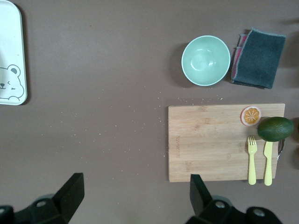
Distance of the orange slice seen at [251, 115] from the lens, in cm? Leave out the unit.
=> 50.5
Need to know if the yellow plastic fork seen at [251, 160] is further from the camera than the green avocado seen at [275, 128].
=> yes
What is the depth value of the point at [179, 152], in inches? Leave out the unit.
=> 21.0
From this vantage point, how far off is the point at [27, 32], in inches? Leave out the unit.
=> 18.7
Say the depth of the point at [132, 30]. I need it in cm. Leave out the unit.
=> 47.4
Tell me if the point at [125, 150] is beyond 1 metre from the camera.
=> no
